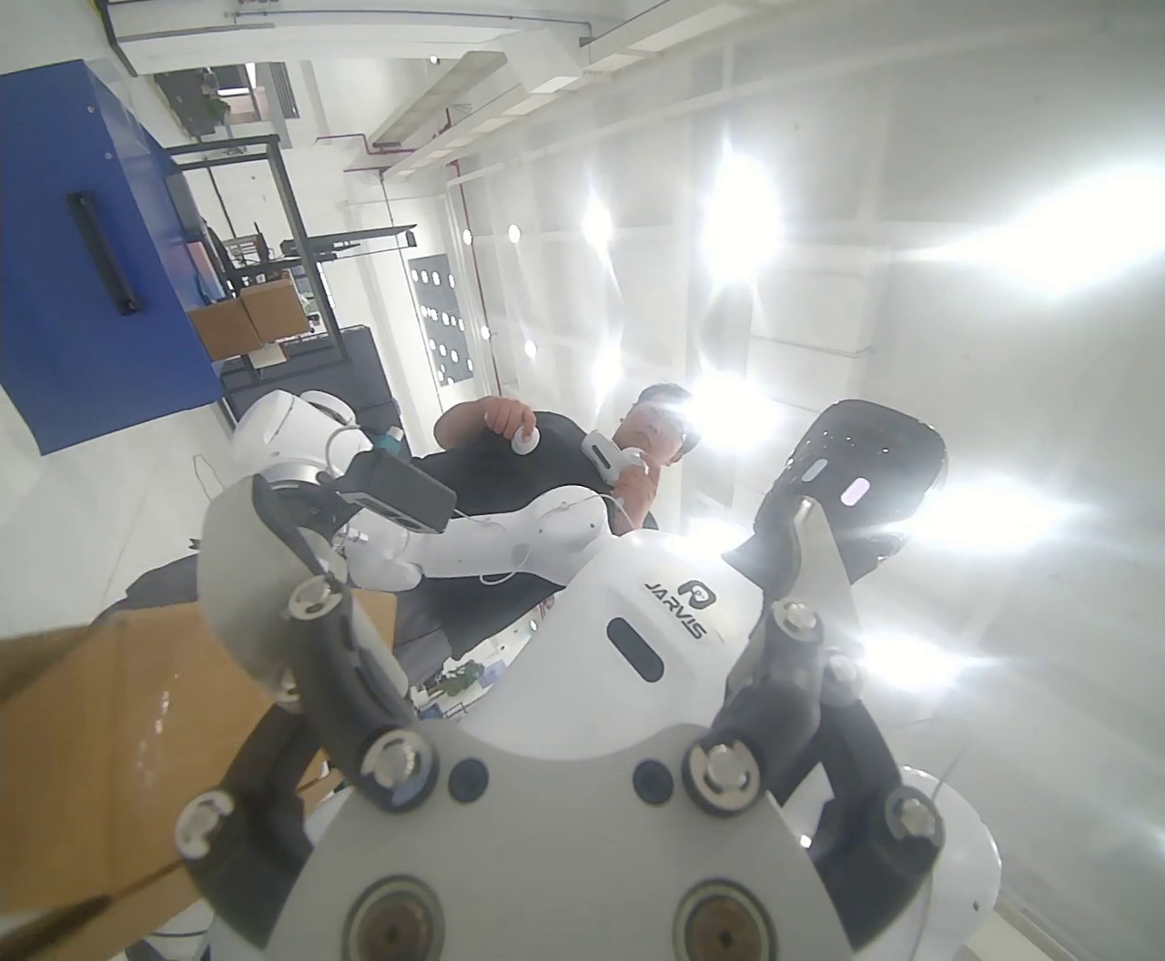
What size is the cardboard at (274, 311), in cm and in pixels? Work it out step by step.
Physical size ≈ 8.7 cm
Edges: (264, 283), (284, 336)
Apparent size = √((284 − 264)² + (336 − 283)²) = 57 px
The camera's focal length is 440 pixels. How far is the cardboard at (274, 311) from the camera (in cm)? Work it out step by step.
Distance from the camera = focal length × physical size ÷ apparent size = 440 × 8.7 ÷ 57 = 67.2 cm
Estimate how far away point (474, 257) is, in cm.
837.7
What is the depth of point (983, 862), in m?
0.28
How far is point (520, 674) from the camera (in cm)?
45.1
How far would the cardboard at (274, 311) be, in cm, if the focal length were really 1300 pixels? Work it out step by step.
Distance from the camera = focal length × physical size ÷ apparent size = 1300 × 8.7 ÷ 57 = 198.4 cm
